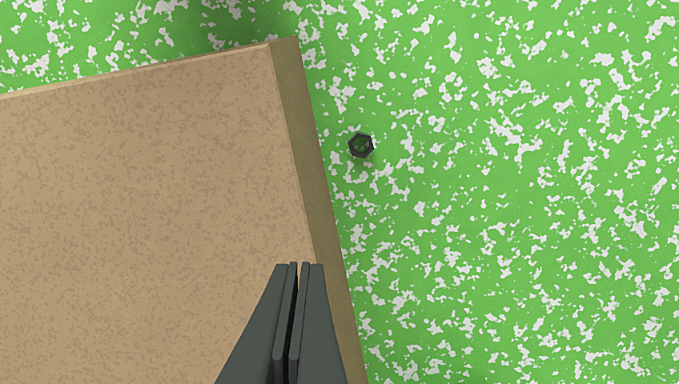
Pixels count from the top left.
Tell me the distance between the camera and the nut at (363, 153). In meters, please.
0.251 meters
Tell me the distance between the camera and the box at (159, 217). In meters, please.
0.172 meters
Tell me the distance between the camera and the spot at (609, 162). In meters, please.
0.254 meters
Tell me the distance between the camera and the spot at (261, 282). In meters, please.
0.177 meters
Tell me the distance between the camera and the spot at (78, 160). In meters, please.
0.168 meters
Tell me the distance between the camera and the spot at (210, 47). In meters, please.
0.245 meters
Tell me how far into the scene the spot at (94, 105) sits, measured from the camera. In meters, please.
0.163 meters
